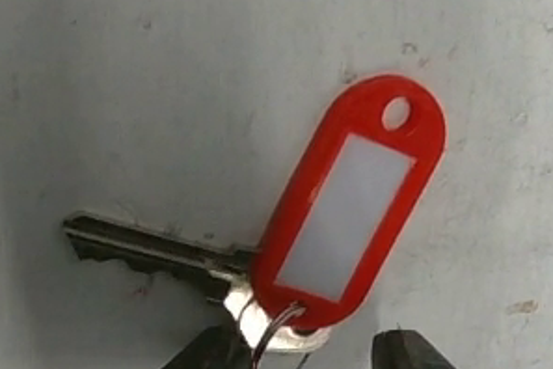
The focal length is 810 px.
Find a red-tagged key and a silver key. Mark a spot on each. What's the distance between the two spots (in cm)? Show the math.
Red-tagged key: at (371, 157), depth ~ 13.8 cm
Silver key: at (107, 241), depth ~ 13.1 cm
Difference across the image ~ 4.5 cm
Depth difference = 13.8 - 13.1 = 0.7 cm
Total distance = sqrt(difference across the image**2 + depth difference**2) = sqrt(4.5**2 + 0.7**2) = 4.6 cm
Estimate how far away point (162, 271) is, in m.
0.14
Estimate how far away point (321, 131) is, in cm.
13.4
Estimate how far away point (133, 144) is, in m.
0.13
